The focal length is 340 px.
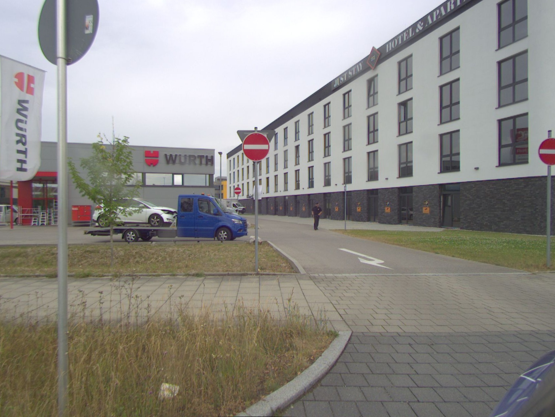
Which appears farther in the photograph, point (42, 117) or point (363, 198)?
point (363, 198)

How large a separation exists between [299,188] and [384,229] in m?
24.0

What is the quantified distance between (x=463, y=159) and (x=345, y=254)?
638 inches

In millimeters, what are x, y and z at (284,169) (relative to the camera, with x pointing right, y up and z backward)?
(931, 5549, -50659)

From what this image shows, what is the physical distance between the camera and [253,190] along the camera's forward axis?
66.2 meters

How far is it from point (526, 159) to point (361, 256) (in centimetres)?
1482

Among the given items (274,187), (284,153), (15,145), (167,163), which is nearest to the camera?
(15,145)

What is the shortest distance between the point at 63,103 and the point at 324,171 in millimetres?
37875

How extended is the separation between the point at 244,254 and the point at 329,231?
11604 millimetres

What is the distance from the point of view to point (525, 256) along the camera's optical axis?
9.22 metres

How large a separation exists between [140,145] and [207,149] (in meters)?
5.82

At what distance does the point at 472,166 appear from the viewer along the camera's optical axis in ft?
71.4

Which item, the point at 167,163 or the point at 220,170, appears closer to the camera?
the point at 220,170

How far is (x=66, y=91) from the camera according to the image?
2.29m

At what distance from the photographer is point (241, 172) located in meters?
73.9

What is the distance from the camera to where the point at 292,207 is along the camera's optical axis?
157 ft

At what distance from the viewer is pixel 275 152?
54.3 m

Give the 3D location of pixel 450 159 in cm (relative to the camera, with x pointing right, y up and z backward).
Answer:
(1159, 319, -2396)

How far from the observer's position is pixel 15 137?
36.2ft

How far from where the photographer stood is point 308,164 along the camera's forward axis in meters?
43.0

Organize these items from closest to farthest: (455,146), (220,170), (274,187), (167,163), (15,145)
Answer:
(15,145) → (455,146) → (220,170) → (167,163) → (274,187)

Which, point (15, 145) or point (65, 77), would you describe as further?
point (15, 145)

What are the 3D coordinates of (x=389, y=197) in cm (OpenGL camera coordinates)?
(913, 89, -2891)
